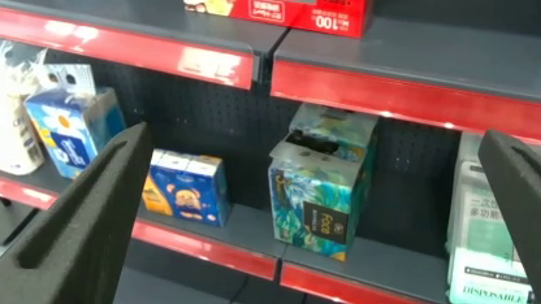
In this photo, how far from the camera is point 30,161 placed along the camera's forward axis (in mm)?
844

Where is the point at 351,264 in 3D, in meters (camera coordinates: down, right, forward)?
(0.191, 0.135, 0.710)

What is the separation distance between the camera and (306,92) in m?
0.465

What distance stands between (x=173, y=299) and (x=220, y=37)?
72.0 centimetres

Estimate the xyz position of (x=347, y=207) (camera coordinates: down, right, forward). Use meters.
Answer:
(0.082, 0.113, 0.624)

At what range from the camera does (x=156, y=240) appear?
77.3 centimetres

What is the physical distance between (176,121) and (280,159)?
42.8 cm

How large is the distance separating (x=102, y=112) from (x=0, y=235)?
74.6cm

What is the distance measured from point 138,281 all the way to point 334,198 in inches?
24.98

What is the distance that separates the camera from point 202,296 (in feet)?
3.311

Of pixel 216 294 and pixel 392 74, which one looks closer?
pixel 392 74

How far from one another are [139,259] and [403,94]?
86.4 cm

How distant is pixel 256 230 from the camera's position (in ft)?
2.498

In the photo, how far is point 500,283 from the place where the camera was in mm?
639

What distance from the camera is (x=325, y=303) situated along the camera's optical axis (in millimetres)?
1004

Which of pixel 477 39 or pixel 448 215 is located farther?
pixel 448 215

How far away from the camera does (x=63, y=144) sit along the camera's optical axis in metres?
0.774

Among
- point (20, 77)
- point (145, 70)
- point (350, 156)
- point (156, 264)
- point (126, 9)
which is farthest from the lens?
point (156, 264)

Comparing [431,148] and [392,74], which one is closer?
[392,74]

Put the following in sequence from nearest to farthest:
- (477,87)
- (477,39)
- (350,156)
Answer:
(477,87) < (477,39) < (350,156)

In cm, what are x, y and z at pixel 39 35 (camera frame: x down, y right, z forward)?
(-15.0, -29.9, 56.2)

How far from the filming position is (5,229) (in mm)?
1256

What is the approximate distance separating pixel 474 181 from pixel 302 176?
0.291 m
